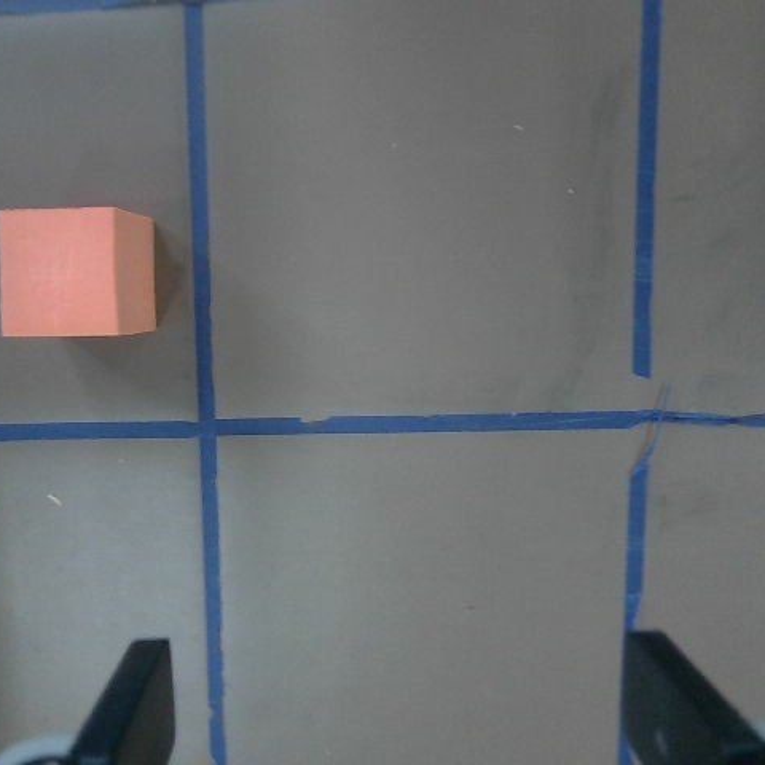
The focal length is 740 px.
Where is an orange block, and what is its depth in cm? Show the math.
Location: (77, 263)
Edge pixels: (0, 273), (153, 270)
Size in the image = √((153 - 0)² + (273 - 270)²) = 153 px
True size ≈ 7.9 cm
Depth = focal length · true size / size in the image = 740 · 7.9 / 153 = 38.2 cm
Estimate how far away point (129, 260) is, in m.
0.38
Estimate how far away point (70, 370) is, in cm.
42.8
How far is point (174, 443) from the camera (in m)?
0.43
